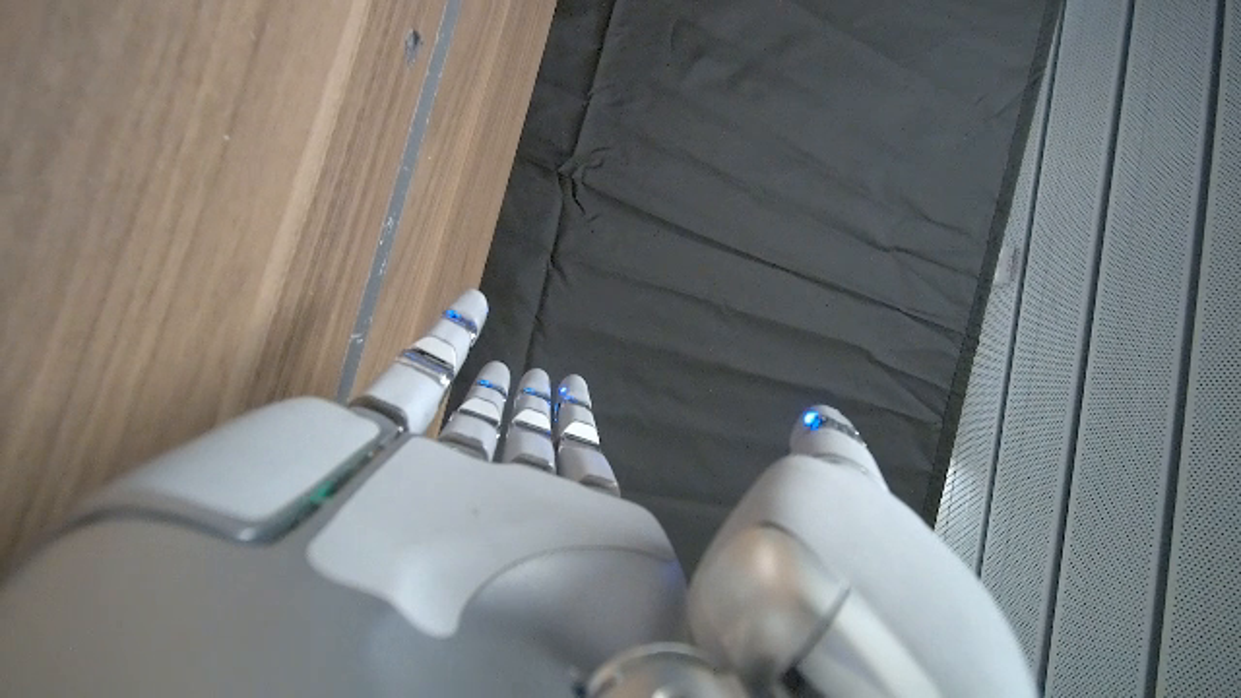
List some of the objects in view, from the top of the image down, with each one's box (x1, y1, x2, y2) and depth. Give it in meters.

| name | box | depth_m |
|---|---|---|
| dark gray fabric sheet | [465, 0, 1053, 568] | 0.692 |
| gray perforated metal panel | [981, 0, 1130, 677] | 1.240 |
| brown wooden panel | [355, 0, 555, 394] | 0.343 |
| gray perforated metal panel | [935, 68, 1053, 572] | 1.416 |

